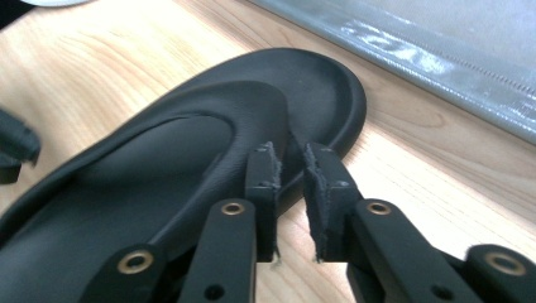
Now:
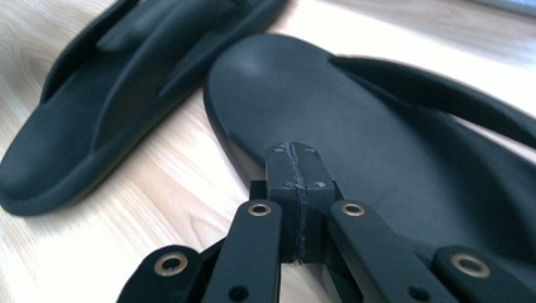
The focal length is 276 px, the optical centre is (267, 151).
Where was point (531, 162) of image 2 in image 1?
out of view
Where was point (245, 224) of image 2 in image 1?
on the gripper
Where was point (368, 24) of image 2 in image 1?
[475, 207]
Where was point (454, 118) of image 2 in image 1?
out of view
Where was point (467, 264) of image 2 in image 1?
on the gripper
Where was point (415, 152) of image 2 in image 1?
out of view
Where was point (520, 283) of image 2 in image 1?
on the gripper
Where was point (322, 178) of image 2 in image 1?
on the gripper
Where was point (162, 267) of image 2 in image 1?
on the gripper
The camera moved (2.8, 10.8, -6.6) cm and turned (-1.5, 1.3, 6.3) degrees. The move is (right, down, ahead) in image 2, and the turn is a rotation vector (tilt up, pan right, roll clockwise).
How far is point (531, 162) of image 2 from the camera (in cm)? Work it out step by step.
Same point in image 1: out of view, so can't triangulate
Depth ≈ 12.3 cm
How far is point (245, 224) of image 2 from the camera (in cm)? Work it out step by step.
Same point in image 1: it moves with the camera, so can't triangulate
Depth ≈ 6.7 cm
